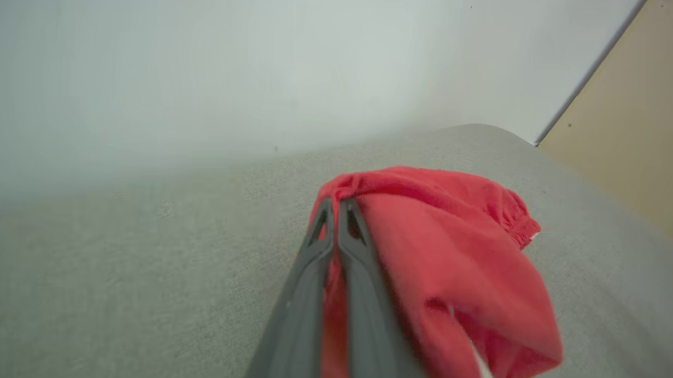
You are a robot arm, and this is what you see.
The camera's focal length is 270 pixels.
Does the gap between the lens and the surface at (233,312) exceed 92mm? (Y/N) Y.
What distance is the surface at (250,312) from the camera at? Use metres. 0.16m.
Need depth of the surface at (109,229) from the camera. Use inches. 7in.
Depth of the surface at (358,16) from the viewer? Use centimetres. 41cm.
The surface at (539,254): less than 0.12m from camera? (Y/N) N.
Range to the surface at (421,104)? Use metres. 0.60m.
